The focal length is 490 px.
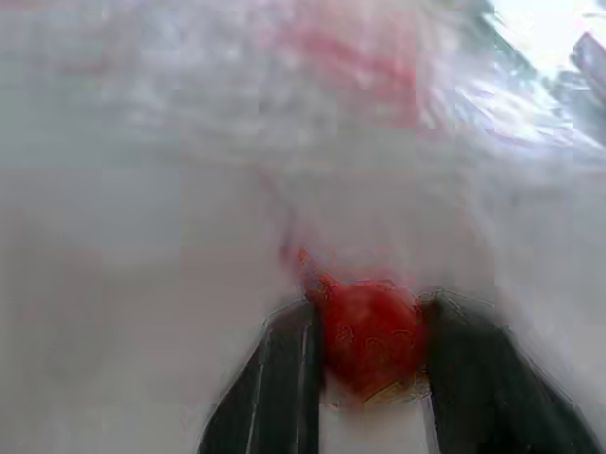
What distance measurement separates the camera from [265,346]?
0.248 ft

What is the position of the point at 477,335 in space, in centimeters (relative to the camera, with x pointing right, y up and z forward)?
(2.8, -1.7, 7.5)

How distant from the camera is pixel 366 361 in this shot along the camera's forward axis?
0.087 meters

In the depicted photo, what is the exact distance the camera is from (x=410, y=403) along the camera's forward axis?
8.8 centimetres

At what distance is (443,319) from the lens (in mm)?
82

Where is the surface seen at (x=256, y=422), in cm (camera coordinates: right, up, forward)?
(-0.6, -2.6, 6.5)

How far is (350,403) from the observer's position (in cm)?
8.8

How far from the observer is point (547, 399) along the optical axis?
0.065 metres

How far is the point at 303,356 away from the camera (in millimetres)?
75

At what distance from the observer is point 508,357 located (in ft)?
0.233

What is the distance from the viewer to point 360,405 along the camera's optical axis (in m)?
0.088

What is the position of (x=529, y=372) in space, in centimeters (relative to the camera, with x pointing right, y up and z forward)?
(3.3, -2.1, 6.9)
